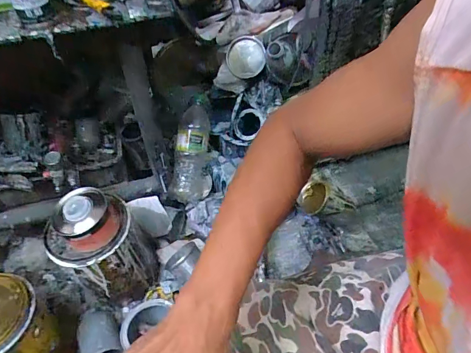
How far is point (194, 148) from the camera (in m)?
0.830
